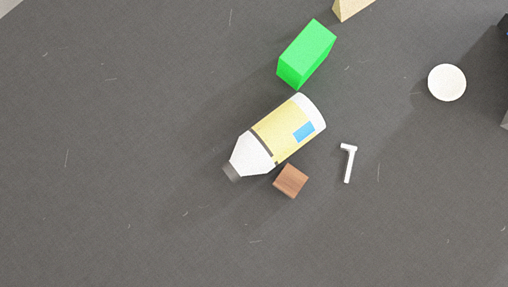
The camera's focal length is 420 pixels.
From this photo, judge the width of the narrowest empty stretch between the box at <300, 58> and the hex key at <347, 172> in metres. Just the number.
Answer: 0.094
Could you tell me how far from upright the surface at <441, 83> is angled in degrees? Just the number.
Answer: 90
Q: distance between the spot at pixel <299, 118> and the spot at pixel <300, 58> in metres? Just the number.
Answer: 0.074
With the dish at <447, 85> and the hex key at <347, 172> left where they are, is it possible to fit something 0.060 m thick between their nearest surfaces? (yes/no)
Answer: yes
